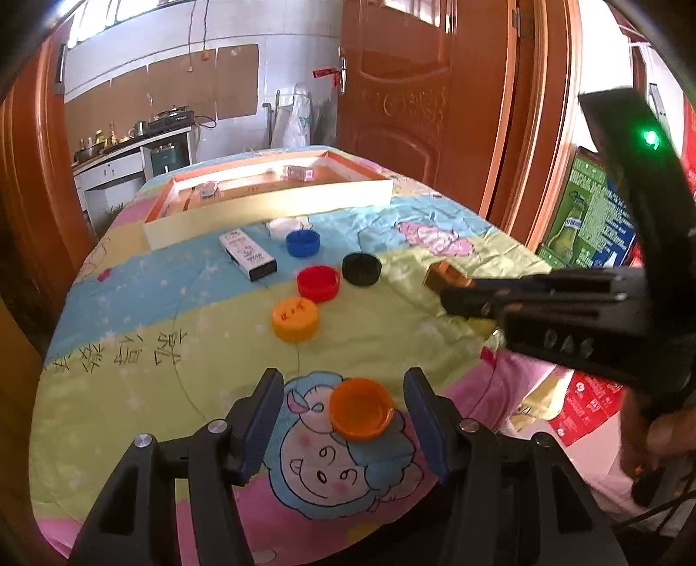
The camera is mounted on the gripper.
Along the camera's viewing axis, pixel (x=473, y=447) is 0.06 metres out.
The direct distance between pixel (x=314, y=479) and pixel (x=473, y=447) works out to 0.07 metres.
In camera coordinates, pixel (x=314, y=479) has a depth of 0.10 metres.
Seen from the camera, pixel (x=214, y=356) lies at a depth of 0.14 metres.
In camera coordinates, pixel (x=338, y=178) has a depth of 0.40 metres.
